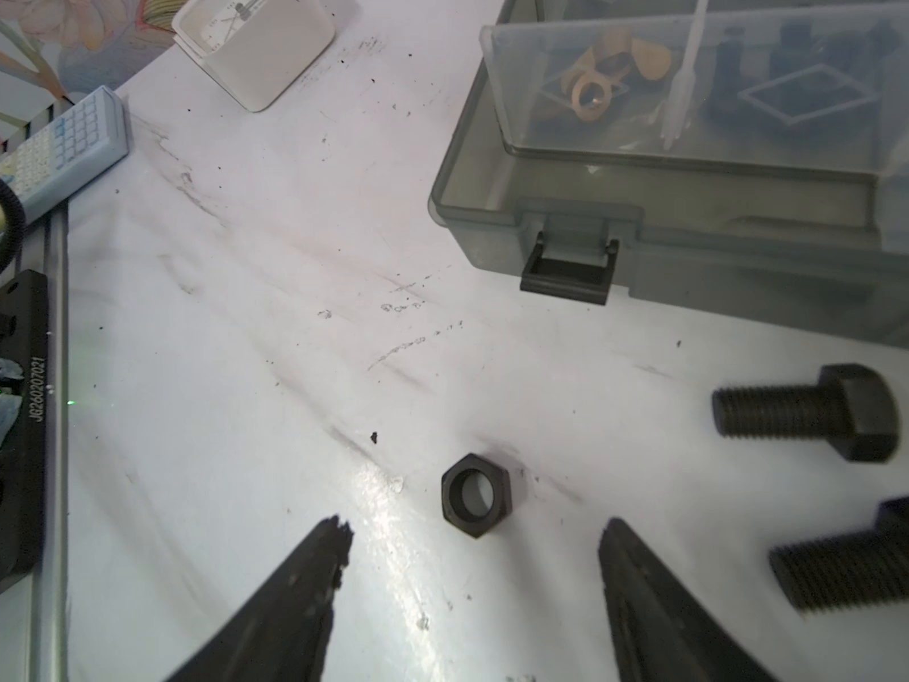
Q: Consider the white clock at x=255, y=47. Is the calculator at x=66, y=148 to its right or its left in the image?
A: left
Q: Considering only up and down in the image, which one takes the gripper away from the white clock at x=255, y=47?
A: down
Q: Which vertical direction in the frame moves the gripper toward the calculator at x=66, y=148?
A: up
Q: If the gripper were moved 10 cm forward, would its fingertips stop short of the calculator at x=66, y=148? (Y/N)
A: Y.
